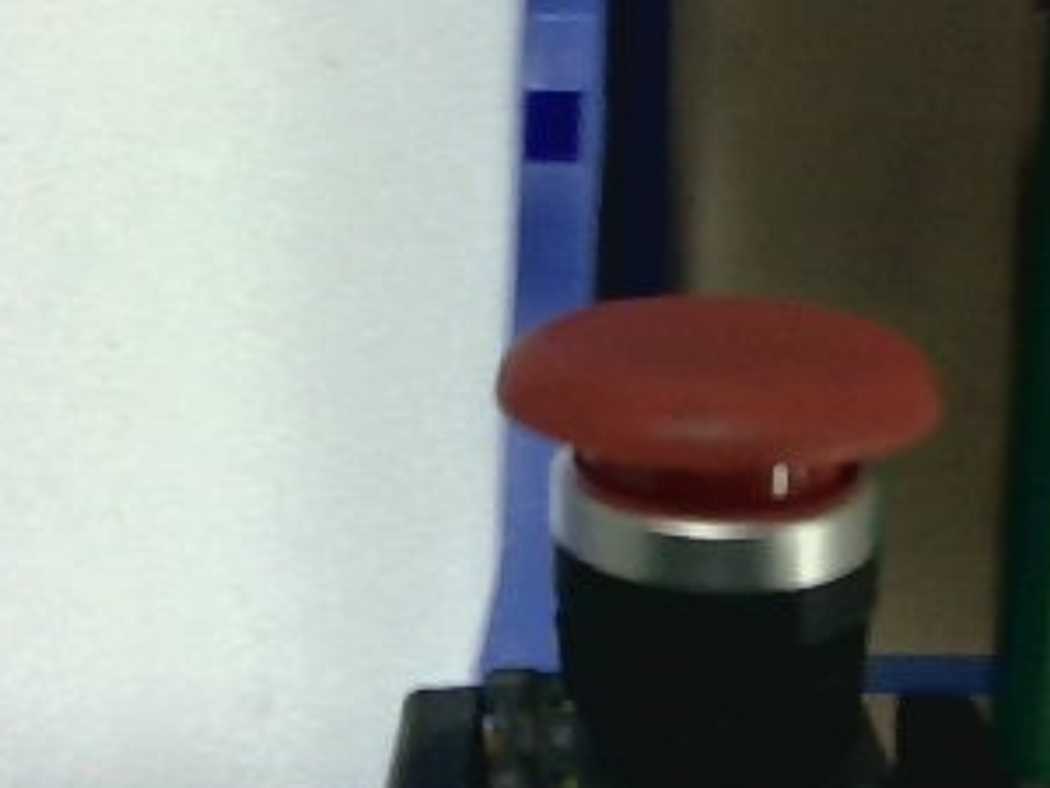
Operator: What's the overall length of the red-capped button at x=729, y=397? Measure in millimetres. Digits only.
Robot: 36
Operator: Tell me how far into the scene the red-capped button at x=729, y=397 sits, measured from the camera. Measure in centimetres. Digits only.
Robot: 12.8
